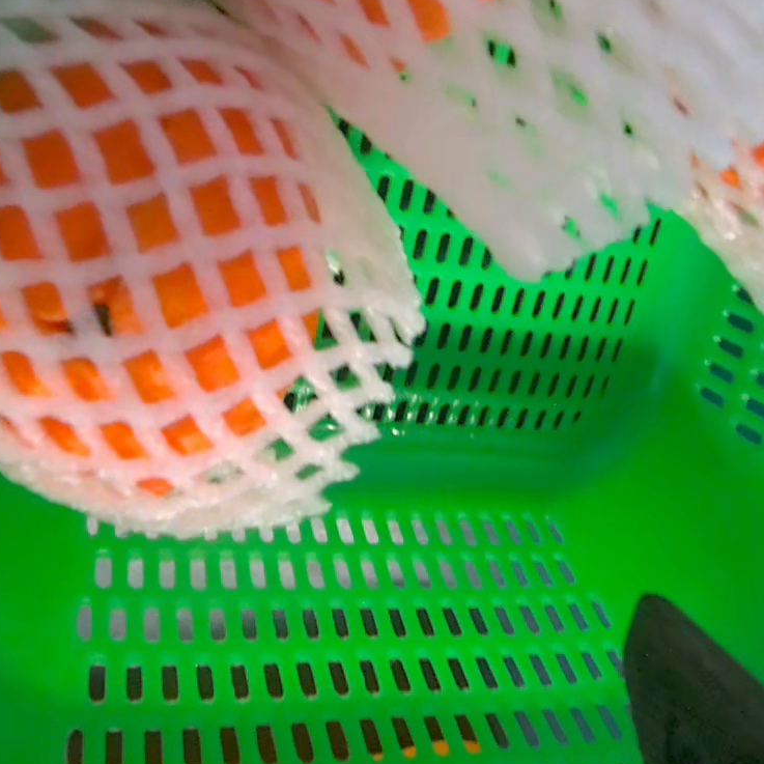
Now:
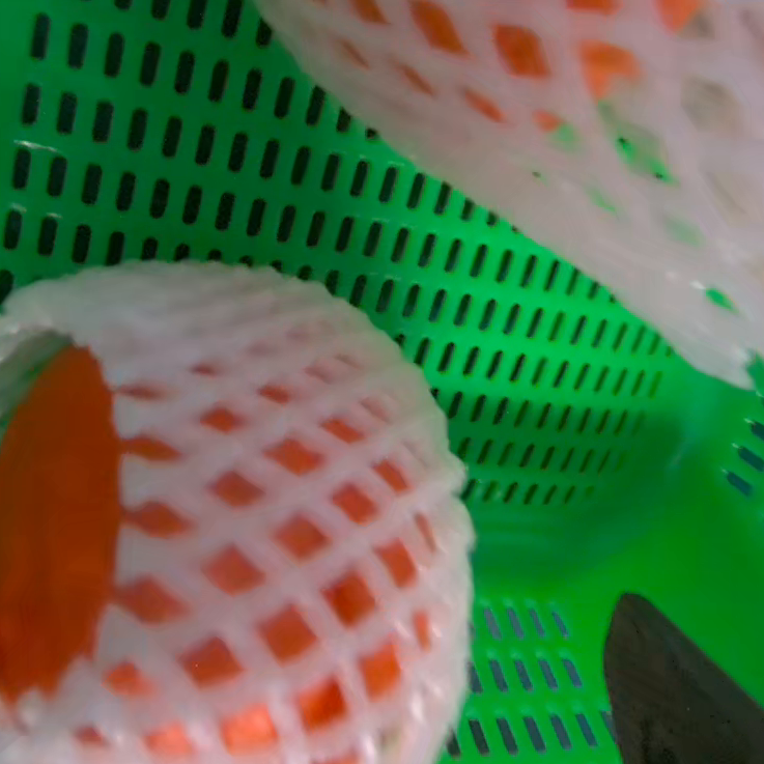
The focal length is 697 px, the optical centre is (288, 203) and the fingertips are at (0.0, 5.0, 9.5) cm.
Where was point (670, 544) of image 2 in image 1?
[652, 455]
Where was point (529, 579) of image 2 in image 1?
[525, 496]
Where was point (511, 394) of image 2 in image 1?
[495, 324]
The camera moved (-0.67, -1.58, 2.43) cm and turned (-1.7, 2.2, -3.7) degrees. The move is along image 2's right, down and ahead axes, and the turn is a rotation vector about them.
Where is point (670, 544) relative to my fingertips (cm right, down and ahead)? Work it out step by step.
Same point in image 1: (652, 455)
Lens distortion: small
Corrected for the turn = (652, 455) rotated by (1.7, -2.2, 3.7) degrees = (599, 449)
Shift in y = 449 - 544 = -95 px
Pixels from centre = 449 - 203 = 246 px
Depth = (focal length * move down - pixels from centre * move ahead) / shift = (697 * (-1.58) - 246 * 2.43) / (-95) = (-1101.26 - 597.78) / (-95) = -1699.04 / (-95) = 17.9 cm
Right of the camera ≈ 9.8 cm
Down from the camera ≈ 8.2 cm
Offset = (right, down, depth) - fingertips = (9.8, 8.2, 17.9) - (0.0, 5.0, 9.5) = (9.8, 3.2, 8.4) cm
Would the fingertips close on that exact spot? no
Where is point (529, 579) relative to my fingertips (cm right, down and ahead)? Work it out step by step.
Same point in image 1: (525, 496)
Lens distortion: small
Corrected for the turn = (525, 496) rotated by (1.7, -2.2, 3.7) degrees = (475, 482)
Shift in y = 482 - 579 = -97 px
Pixels from centre = 482 - 203 = 279 px
Depth = (focal length * move down - pixels from centre * move ahead) / shift = (697 * (-1.58) - 279 * 2.43) / (-97) = (-1101.26 - 677.97) / (-97) = -1779.23 / (-97) = 18.3 cm
Right of the camera ≈ 6.4 cm
Down from the camera ≈ 9.2 cm
Offset = (right, down, depth) - fingertips = (6.4, 9.2, 18.3) - (0.0, 5.0, 9.5) = (6.4, 4.2, 8.8) cm
Would the fingertips close on that exact spot? no
